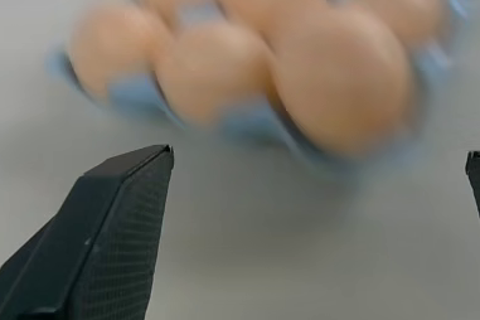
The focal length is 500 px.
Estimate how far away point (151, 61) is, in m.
0.18
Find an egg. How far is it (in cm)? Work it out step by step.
Position in the image: (119, 39)
Opposite edges: (73, 68), (159, 18)
Span in pixels = sqrt((159 - 73)^2 + (68 - 18)^2) = 99 px
Physical span: about 3.6 cm
Depth = focal length * physical span / span in pixels = 500 * 3.6 / 99 = 18.2 cm
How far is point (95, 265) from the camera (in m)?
0.06
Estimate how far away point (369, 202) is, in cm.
16.0
